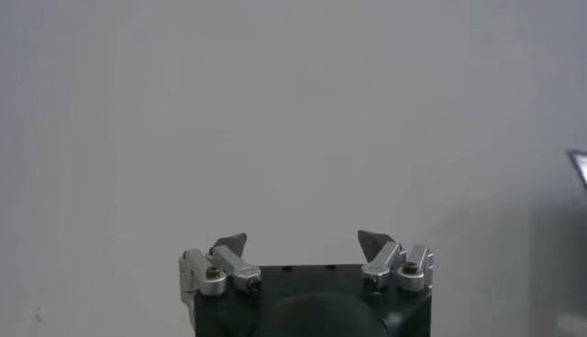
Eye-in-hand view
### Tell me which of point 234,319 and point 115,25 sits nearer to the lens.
point 234,319

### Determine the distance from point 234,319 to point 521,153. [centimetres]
around 59 cm

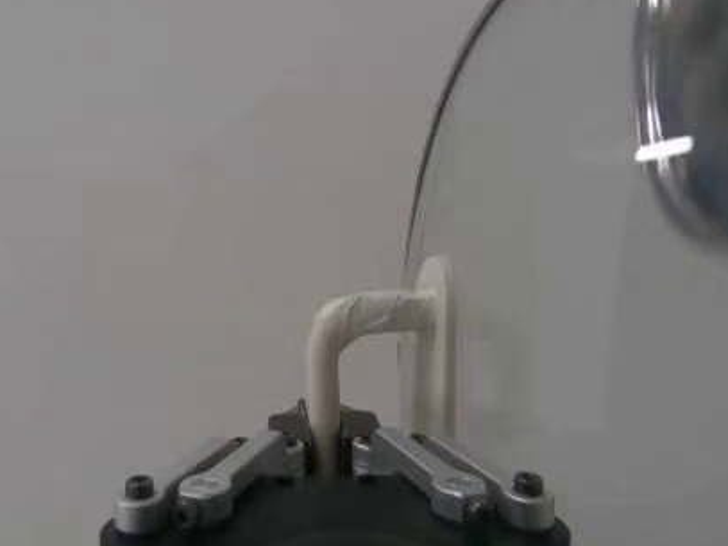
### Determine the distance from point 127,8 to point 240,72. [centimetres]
around 13 cm

